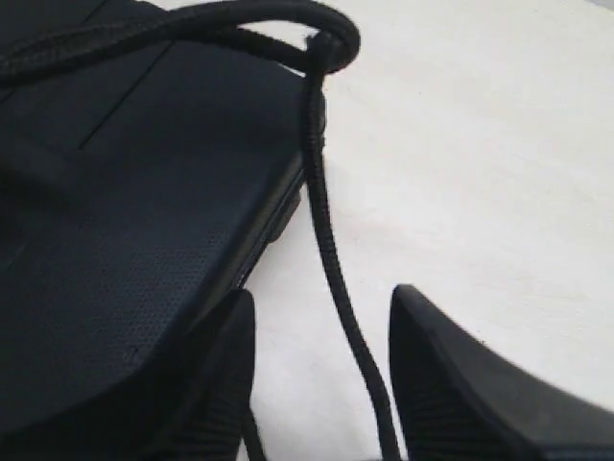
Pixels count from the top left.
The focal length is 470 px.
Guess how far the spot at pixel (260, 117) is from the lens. The spot at pixel (260, 117) appears at a camera distance of 19.7 centimetres.
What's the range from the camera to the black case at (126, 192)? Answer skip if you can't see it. In camera coordinates, the black case at (126, 192) has a depth of 17.7 centimetres.
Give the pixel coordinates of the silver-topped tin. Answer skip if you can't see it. skip
